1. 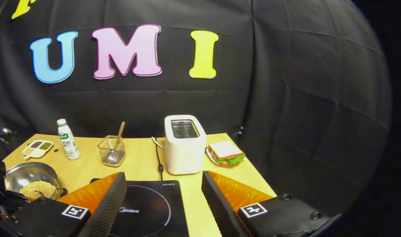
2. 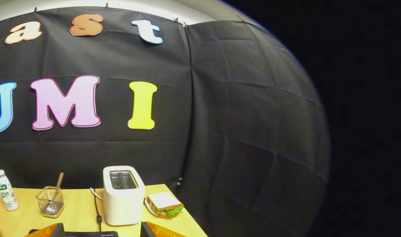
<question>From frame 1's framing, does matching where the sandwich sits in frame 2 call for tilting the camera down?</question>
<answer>no</answer>
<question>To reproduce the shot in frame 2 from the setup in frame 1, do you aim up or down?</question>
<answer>up</answer>
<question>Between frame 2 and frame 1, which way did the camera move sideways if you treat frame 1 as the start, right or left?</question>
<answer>right</answer>
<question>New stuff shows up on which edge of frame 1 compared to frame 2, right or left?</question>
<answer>left</answer>
